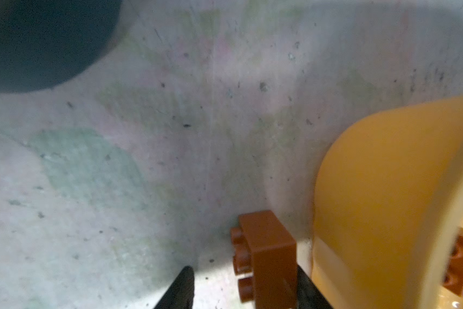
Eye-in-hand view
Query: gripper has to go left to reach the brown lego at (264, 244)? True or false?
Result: False.
